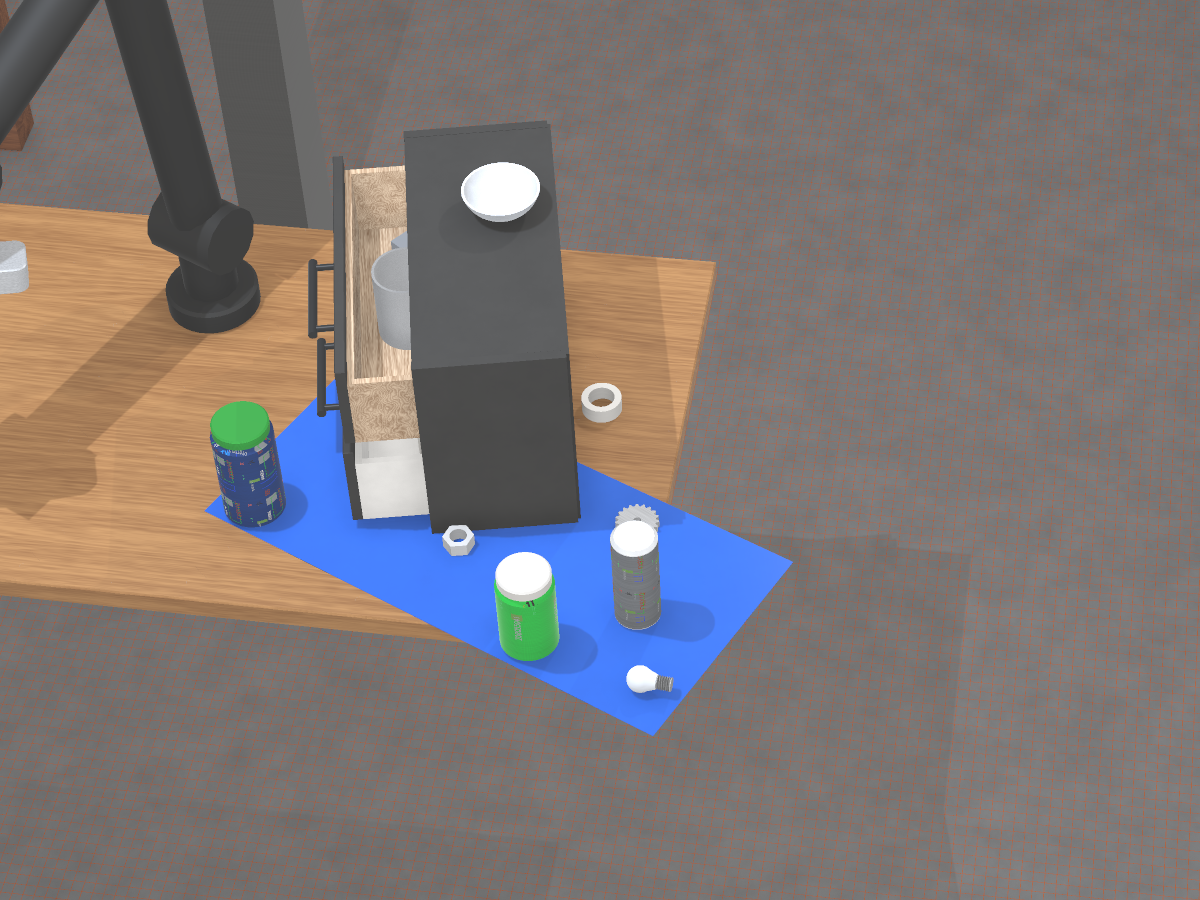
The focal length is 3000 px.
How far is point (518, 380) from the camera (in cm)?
332.3
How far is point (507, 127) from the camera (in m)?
3.57
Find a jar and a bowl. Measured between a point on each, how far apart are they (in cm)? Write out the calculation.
Jar: at (247, 464), depth ≈ 343.2 cm
Bowl: at (500, 191), depth ≈ 348.6 cm
Difference across the image ≈ 42.8 cm
Depth difference = 348.6 − 343.2 = 5.4 cm
Total distance = √(difference across the image² + depth difference²) = √(42.8² + 5.4²) = 43.1 cm
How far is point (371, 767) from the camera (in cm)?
425.9
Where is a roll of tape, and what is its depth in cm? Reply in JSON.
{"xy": [604, 411], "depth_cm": 359.6}
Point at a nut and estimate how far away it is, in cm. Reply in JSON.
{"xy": [458, 534], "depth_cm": 348.7}
